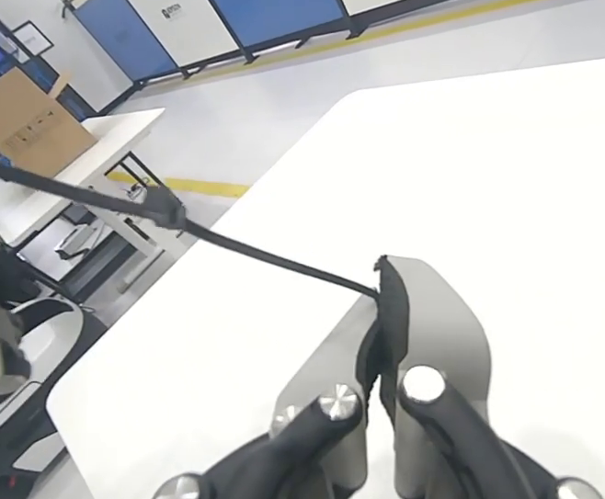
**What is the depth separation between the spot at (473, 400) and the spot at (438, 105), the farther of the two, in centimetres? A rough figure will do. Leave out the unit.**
42

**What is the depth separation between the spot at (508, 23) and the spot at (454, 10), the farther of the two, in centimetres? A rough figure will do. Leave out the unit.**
47

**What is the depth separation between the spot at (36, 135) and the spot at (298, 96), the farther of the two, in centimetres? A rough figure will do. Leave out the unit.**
141

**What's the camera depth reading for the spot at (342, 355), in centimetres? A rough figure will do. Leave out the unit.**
10

